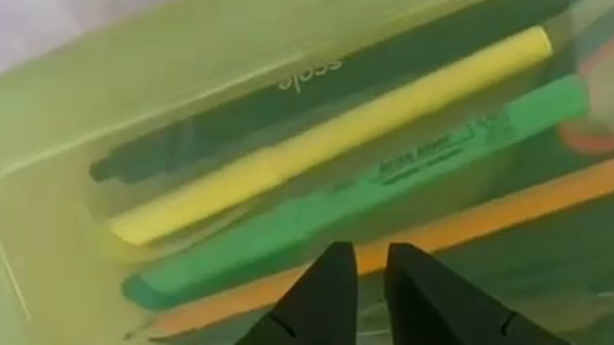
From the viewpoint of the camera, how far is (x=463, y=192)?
0.13 metres

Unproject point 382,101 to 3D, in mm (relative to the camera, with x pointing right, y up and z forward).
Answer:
(17, 16, 127)

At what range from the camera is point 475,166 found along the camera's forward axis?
12.7 centimetres

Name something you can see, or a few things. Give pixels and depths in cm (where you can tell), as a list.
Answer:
- green marker (368, 196): 13.1 cm
- black pen (351, 70): 13.0 cm
- yellow pencil (334, 126)
- orange pencil (613, 178): 12.4 cm

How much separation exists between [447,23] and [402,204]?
4.2 centimetres

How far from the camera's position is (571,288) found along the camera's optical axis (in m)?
0.13

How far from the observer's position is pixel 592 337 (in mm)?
130

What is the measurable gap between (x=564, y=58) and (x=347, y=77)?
0.157 ft

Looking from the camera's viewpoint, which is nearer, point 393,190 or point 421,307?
point 421,307

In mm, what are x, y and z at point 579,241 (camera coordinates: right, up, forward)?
(63, -16, 128)

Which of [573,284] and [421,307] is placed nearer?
[421,307]

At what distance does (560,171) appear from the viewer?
0.12m

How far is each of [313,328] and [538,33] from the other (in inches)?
3.36

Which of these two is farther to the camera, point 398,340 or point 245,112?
point 245,112

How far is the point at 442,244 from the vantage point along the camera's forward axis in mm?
130

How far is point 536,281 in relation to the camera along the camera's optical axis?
0.13 metres

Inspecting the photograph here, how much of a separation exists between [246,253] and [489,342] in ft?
0.26

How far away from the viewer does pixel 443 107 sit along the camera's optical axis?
125 millimetres
